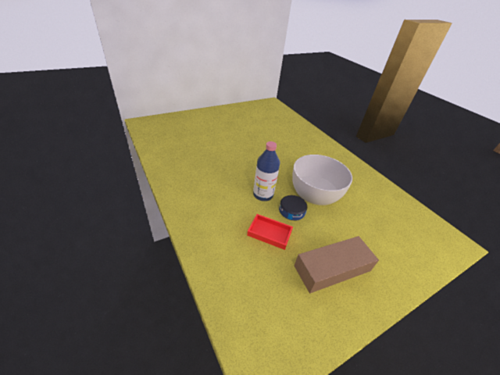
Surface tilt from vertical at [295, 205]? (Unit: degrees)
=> 90°
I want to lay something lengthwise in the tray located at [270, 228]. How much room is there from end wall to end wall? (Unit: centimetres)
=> 10cm
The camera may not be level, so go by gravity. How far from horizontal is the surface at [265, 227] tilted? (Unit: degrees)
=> 0°
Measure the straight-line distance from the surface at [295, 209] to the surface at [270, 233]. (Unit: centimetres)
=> 11cm
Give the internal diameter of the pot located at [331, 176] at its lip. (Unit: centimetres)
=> 19cm
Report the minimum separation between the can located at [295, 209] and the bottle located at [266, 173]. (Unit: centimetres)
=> 4cm
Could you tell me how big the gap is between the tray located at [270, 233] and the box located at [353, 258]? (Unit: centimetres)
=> 5cm
